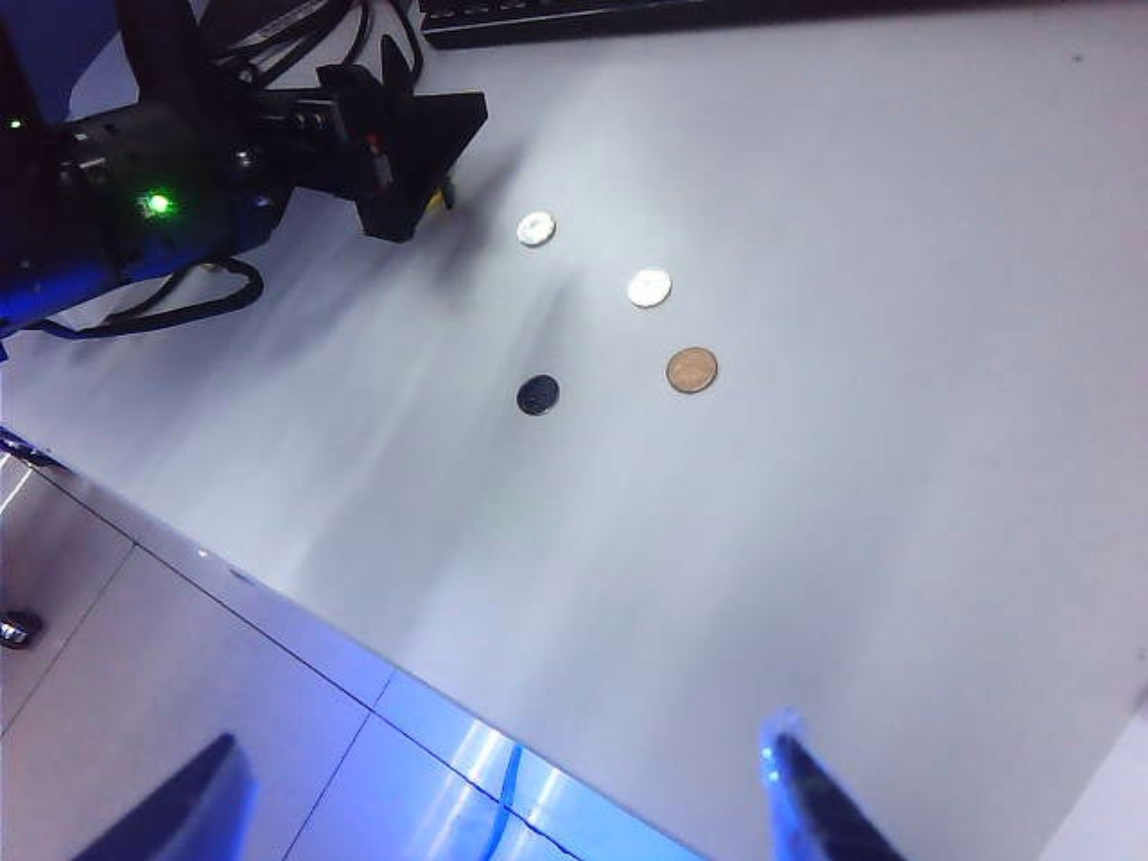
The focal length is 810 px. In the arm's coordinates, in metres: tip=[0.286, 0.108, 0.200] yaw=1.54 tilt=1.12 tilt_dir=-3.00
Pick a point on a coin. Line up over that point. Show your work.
Coin: at (691, 368)
Where the gripper would land: (764, 858)
Error right in the image ~ -0.010 m
Error up in the image ~ 0.169 m
Image right, in the arm's axes = (cos(yaw), sin(yaw)) = (cos(1.54), sin(1.54)) = (0.031, 1.000)
Image up, in the arm's axes = (-sin(yaw), cos(yaw)) = (-1.000, 0.031)
Move = error right * image right + error up * image up = -0.010 * (0.031, 1.000) + 0.169 * (-1.000, 0.031) = (-0.169, -0.005) m
Goal = tip + move = (0.286, 0.108) + (-0.169, -0.005) = (0.117, 0.103) m
Distance to move = sqrt((-0.169)**2 + (-0.005)**2) = 0.169 m
Lined up to begin with (within 0.02 m)? 0.169 >= 0.02, so no
